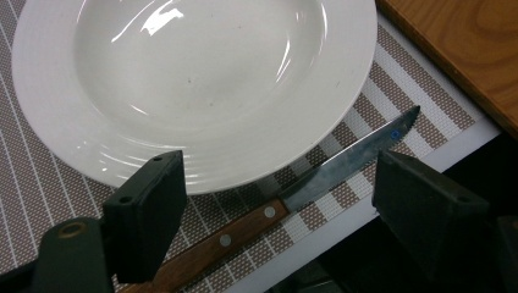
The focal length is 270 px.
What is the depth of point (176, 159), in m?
0.090
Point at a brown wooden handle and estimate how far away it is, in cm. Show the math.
Pixel: (178, 271)
Endpoints: (199, 242), (213, 264)
Size in pixels = sqrt((213 - 199)^2 + (264 - 242)^2) = 26 px
Real size: about 1.3 cm
Distance = focal length * real size / size in pixels = 270 * 1.3 / 26 = 13.5 cm
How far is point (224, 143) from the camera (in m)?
0.137
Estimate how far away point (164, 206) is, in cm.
7.9
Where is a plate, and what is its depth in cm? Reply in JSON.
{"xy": [224, 79], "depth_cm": 17.1}
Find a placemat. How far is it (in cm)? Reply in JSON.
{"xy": [49, 194], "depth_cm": 15.6}
